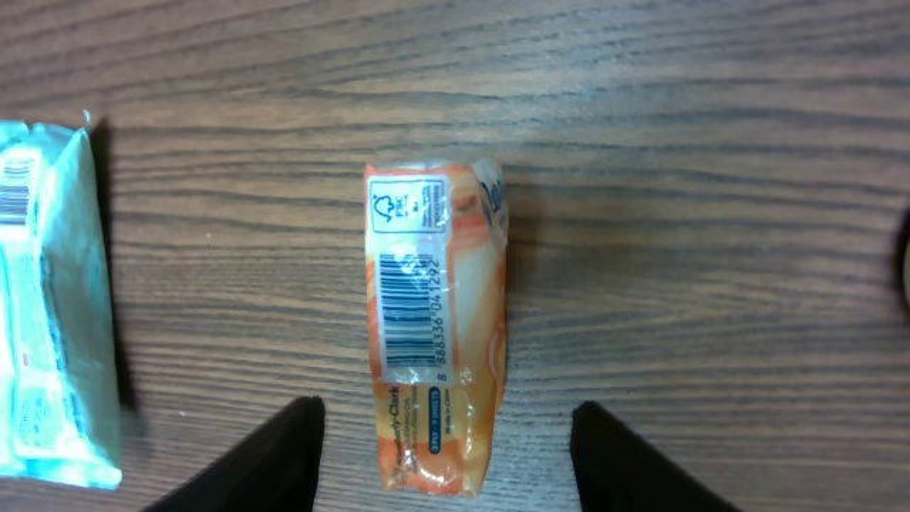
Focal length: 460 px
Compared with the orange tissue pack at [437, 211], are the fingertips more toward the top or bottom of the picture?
bottom
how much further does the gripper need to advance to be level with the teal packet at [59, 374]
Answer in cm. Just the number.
5.1
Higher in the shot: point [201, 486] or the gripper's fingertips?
the gripper's fingertips
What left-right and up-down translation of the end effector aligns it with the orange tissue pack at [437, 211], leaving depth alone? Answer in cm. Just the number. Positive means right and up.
[-0.3, 4.1]
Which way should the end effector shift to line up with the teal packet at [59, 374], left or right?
left
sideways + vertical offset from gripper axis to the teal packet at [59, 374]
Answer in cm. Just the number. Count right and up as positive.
[-13.4, -3.1]
